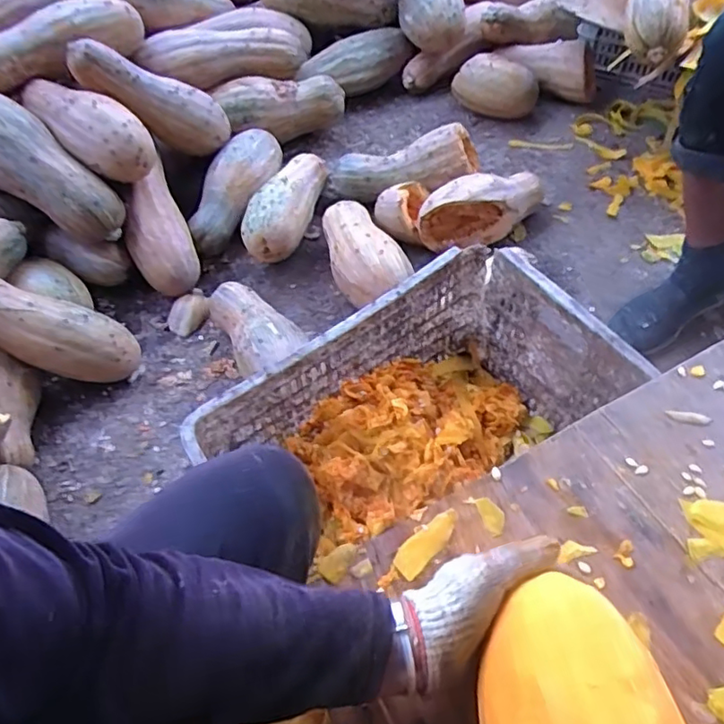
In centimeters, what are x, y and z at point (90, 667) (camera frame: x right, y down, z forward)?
(-14.9, 16.8, 32.1)

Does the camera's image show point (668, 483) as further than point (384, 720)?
Yes

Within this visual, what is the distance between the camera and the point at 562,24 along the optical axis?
1.44 metres

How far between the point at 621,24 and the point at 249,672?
1237 millimetres

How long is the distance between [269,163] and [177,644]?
3.333 ft

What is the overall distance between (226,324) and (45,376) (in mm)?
322

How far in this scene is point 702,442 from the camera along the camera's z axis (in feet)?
1.83

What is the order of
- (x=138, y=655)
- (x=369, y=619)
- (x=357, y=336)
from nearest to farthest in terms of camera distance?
(x=138, y=655)
(x=369, y=619)
(x=357, y=336)

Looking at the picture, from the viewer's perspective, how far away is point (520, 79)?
1.35m

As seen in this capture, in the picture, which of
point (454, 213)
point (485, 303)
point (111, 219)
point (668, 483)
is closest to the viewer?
point (668, 483)

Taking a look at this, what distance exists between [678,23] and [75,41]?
103.6 cm

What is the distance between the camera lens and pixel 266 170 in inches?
46.47

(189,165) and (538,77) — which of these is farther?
(538,77)

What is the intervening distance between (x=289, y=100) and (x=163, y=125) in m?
0.29

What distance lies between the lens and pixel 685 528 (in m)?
0.51

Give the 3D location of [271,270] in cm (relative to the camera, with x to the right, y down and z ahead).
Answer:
(-17.9, -18.3, 116.1)

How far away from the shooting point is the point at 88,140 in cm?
98.2

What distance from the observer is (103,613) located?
32.9 cm

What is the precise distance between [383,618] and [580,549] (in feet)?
0.70

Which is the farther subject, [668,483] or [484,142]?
[484,142]

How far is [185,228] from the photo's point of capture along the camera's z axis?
43.24 inches

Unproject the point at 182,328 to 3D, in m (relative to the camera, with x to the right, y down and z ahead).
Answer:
(-0.336, -0.063, 1.092)

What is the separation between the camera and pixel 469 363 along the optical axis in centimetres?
101.6
